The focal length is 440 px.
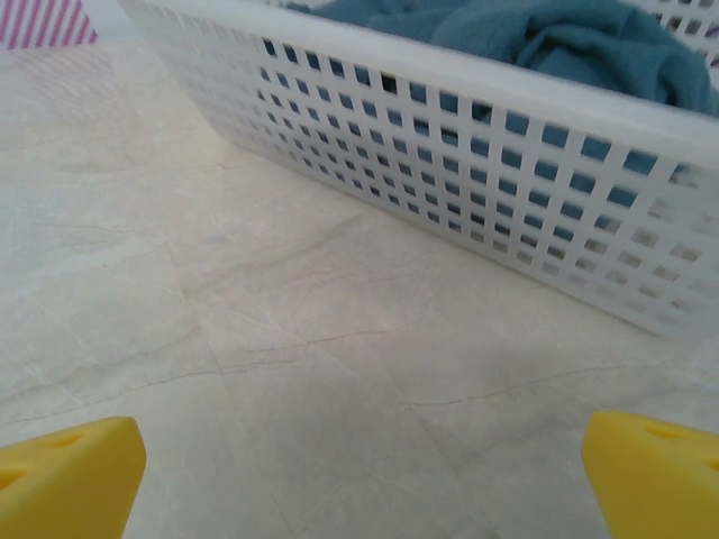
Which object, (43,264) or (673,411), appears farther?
(43,264)

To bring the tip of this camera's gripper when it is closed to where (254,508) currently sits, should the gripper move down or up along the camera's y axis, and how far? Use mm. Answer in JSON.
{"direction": "down", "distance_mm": 44}

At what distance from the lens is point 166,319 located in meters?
0.20

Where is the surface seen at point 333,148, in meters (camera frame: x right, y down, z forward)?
(-0.009, -0.054, 0.197)

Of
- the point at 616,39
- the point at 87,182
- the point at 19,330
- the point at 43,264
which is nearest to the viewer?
the point at 616,39

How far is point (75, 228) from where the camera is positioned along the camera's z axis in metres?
0.24

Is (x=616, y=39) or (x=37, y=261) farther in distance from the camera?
(x=37, y=261)

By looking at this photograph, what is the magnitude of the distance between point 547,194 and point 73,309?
20.6 centimetres

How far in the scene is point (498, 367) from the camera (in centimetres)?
17.1

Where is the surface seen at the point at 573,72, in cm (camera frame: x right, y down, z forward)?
(7.5, -6.8, 15.0)

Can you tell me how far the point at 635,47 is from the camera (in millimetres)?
144

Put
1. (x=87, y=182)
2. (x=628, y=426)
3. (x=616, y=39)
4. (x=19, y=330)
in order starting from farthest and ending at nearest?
(x=87, y=182) → (x=19, y=330) → (x=616, y=39) → (x=628, y=426)

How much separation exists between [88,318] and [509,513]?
0.621 ft

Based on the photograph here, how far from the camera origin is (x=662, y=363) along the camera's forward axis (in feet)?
0.55

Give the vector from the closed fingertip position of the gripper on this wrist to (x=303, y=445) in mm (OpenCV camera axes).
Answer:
(-20, 27, 65)

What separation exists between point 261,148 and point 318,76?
10.6 centimetres

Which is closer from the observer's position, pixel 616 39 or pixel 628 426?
pixel 628 426

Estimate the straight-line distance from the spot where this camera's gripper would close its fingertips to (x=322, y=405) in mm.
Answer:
76

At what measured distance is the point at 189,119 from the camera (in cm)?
30.0

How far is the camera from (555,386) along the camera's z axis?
0.540ft

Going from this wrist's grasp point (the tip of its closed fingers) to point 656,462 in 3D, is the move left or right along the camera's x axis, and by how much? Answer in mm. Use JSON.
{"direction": "right", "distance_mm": 48}

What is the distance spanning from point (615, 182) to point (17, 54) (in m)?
0.49

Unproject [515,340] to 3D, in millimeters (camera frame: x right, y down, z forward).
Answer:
(65, 28, 178)

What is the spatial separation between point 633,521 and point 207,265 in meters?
0.19

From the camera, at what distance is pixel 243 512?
0.14 m

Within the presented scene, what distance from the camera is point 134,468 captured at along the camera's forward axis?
9.1 centimetres

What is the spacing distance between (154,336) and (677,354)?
0.700 feet
